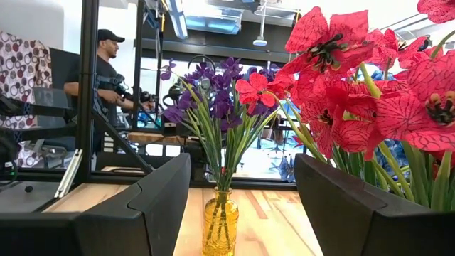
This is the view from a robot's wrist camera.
The left/right gap between the gripper fingers and the yellow vase @ (222, 209) measures 18 millimetres left.
To be level with the yellow vase @ (222, 209), the gripper must still advance 237 millimetres.
In my own camera frame, to point at the yellow vase @ (222, 209) I have to go down.
